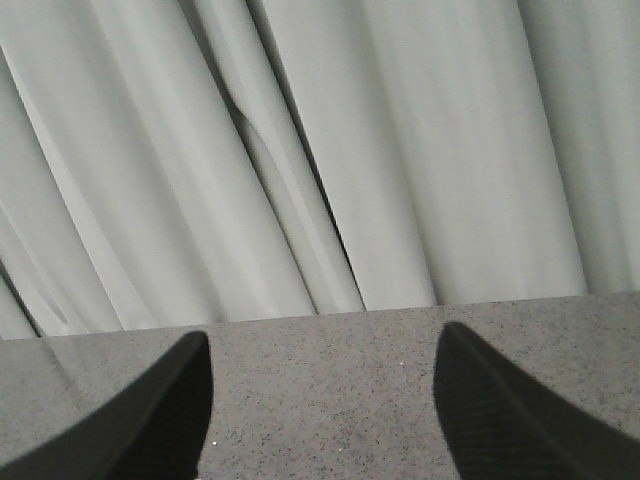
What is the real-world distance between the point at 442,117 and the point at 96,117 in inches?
17.99

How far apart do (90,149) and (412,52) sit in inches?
17.78

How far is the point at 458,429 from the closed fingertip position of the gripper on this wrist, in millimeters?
33

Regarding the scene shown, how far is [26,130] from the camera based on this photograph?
72.0cm

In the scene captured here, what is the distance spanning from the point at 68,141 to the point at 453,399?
707 millimetres

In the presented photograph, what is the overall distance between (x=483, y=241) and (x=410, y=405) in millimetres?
217

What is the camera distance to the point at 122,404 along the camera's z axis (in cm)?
8.2

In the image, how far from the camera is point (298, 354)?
0.611 meters

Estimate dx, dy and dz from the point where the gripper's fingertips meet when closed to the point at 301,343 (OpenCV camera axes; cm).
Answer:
(-2.9, 11.5, 51.4)

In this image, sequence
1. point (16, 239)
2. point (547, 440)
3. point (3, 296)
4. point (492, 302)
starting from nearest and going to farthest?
point (547, 440)
point (492, 302)
point (16, 239)
point (3, 296)

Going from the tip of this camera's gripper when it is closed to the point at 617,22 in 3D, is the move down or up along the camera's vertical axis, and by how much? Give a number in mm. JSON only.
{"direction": "up", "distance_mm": 215}

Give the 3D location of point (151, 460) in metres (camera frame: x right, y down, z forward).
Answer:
(-0.027, 0.036, 0.077)

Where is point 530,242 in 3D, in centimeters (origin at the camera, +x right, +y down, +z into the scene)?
(22.7, 1.4, 54.0)

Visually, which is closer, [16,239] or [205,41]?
[205,41]

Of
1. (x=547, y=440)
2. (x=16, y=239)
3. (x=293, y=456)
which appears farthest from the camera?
(x=16, y=239)

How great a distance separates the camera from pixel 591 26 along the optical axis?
45.3 cm

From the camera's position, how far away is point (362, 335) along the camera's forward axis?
60.4 cm

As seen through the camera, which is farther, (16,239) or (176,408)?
(16,239)

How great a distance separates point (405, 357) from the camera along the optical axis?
0.539m

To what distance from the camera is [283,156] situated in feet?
1.963

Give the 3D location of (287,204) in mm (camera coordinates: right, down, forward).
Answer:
(-47, -33, 641)

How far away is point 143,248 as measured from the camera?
738 mm

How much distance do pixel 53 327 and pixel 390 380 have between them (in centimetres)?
68.6

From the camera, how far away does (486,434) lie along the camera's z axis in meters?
0.086

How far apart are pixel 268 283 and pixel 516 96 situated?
0.397 m

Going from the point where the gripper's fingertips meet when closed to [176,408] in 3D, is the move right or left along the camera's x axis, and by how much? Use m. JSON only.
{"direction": "left", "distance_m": 0.027}

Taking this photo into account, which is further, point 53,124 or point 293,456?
point 53,124
